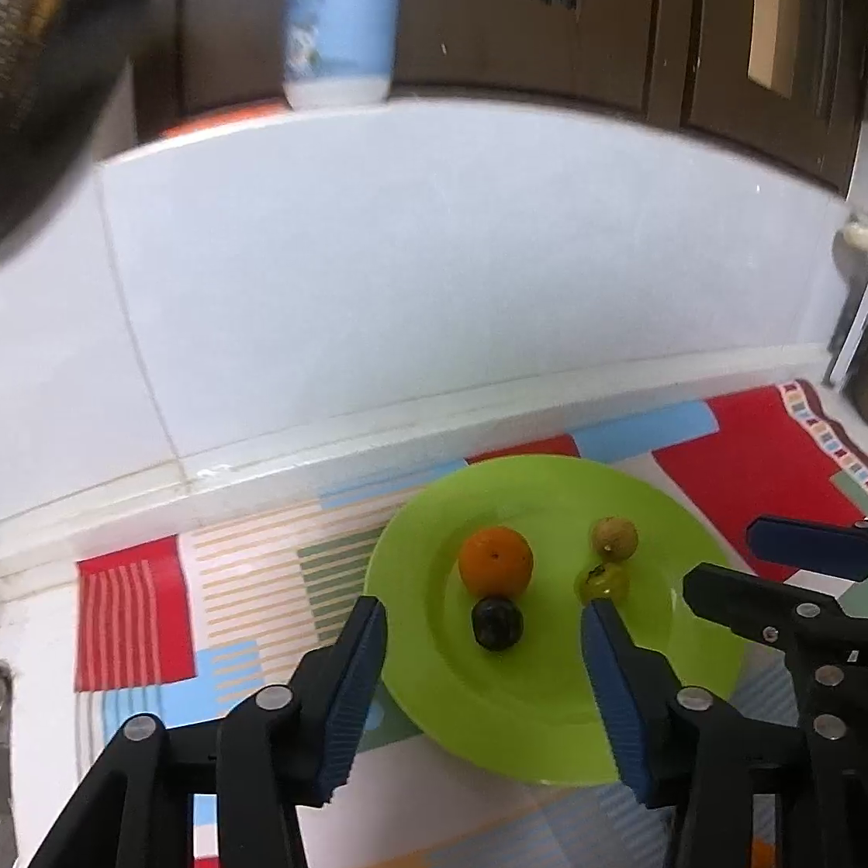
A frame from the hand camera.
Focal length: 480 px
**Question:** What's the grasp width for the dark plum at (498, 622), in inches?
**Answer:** 1.0 inches.

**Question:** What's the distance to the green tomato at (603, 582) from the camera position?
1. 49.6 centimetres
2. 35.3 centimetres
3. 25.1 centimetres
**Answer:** 3

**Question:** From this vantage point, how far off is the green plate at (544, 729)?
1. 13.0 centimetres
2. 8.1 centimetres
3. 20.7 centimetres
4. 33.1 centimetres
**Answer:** 3

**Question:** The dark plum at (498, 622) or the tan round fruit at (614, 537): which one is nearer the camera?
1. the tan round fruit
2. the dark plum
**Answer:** 2

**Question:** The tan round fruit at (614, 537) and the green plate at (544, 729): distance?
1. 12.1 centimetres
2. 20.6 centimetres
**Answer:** 1

